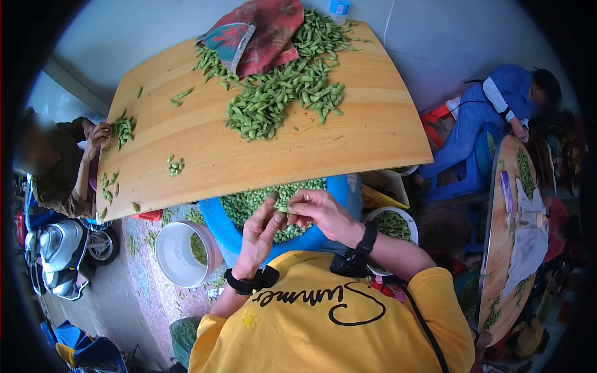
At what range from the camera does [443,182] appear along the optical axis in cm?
124.6

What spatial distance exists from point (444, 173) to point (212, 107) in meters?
1.568

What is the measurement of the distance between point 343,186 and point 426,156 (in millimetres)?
243

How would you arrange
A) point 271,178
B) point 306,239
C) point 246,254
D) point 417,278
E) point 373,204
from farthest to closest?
point 373,204 > point 306,239 > point 271,178 > point 246,254 > point 417,278

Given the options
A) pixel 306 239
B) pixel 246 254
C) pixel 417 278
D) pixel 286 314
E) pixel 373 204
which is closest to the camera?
pixel 286 314

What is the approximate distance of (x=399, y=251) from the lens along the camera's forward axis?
0.298m

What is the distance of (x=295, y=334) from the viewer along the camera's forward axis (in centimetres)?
16.6

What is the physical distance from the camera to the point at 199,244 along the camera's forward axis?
101.5cm

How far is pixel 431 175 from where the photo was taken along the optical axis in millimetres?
1067

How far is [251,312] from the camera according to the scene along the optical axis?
0.194 meters

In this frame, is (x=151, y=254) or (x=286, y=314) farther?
(x=151, y=254)

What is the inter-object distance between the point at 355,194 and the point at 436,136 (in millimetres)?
1095

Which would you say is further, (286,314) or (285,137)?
(285,137)

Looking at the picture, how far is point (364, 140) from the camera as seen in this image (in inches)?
15.55

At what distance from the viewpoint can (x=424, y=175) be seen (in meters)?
1.086

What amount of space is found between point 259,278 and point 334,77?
496 mm

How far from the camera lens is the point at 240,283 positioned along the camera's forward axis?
0.303 metres

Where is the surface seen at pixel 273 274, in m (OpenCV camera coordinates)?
(-0.058, 0.146, 0.359)

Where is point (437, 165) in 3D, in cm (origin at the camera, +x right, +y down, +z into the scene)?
(87.0, -22.6, 99.7)

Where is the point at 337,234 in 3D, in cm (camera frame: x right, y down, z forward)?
(5.7, 5.6, 31.0)

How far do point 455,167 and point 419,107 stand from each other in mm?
585

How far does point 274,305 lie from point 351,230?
17.0 centimetres

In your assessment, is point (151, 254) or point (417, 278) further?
point (151, 254)
